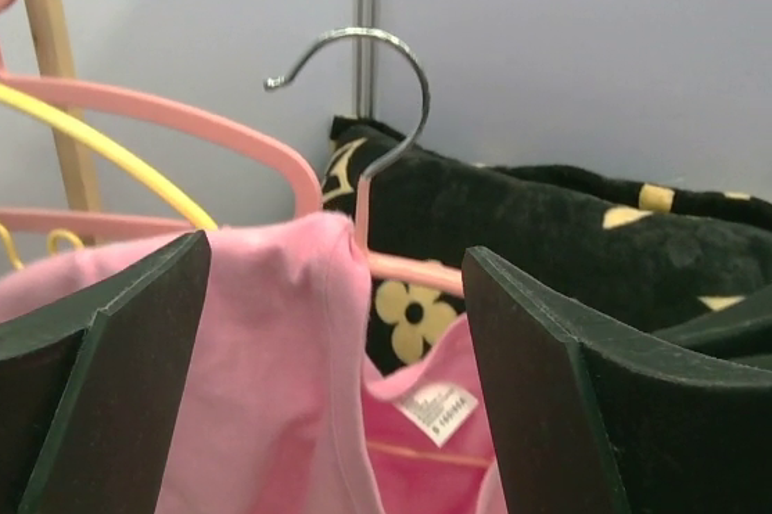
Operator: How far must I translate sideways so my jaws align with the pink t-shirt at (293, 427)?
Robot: left: 1.8 centimeters
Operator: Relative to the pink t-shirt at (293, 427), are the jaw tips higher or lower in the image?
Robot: higher
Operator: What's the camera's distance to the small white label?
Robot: 24.2 centimeters
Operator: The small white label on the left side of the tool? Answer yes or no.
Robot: no
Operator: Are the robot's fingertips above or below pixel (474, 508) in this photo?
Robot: above
